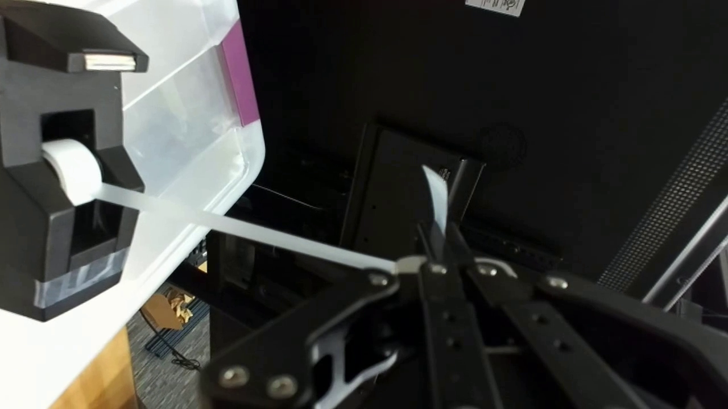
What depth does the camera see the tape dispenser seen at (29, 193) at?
19.9 centimetres from the camera.
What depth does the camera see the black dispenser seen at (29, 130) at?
19.8 centimetres from the camera.
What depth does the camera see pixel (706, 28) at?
46.7 centimetres from the camera.
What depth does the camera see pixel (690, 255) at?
64.8 centimetres from the camera.
